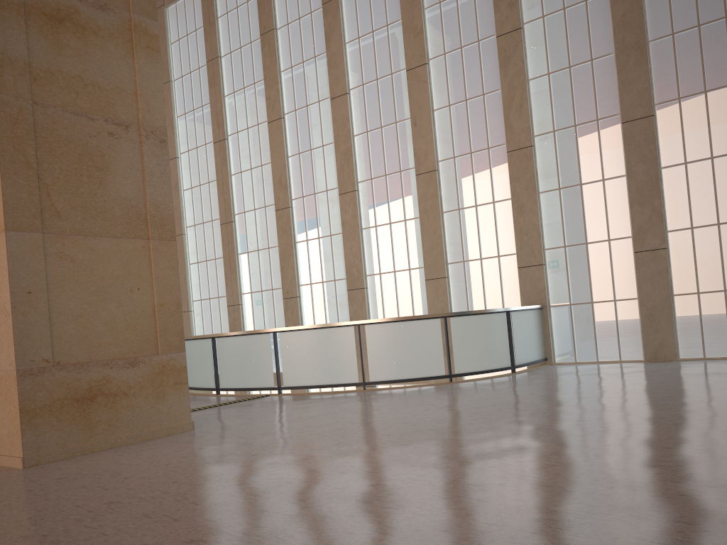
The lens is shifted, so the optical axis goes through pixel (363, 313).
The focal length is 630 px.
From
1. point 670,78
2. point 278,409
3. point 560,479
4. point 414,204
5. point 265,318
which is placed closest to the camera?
point 560,479

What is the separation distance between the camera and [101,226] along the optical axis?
10.5 metres

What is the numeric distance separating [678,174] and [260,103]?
52.5 ft

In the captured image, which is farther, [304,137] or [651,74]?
[304,137]

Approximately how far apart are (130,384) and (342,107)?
49.3 ft

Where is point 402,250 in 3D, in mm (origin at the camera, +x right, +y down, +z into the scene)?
(1324, -2174, 21491)

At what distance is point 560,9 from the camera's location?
58.7 ft

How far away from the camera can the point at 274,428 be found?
10961 millimetres

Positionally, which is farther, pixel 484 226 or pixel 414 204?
pixel 414 204

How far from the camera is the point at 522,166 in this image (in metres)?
18.6

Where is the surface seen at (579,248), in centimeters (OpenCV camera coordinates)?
(614, -185, 1785)

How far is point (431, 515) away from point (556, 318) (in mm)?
14032

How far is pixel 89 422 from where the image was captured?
397 inches

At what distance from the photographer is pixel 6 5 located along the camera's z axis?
9568 mm

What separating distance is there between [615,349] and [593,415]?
870 cm

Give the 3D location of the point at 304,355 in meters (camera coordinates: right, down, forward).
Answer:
(-1.54, 1.09, 16.28)

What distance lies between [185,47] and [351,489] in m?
26.7

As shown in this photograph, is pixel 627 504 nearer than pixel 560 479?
Yes

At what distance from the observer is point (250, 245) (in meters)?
26.0

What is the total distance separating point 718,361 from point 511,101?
929 centimetres

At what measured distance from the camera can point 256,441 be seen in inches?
387

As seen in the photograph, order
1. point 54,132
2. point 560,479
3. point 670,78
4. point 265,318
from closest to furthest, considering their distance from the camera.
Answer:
point 560,479
point 54,132
point 670,78
point 265,318

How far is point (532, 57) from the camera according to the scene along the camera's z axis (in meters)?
18.5
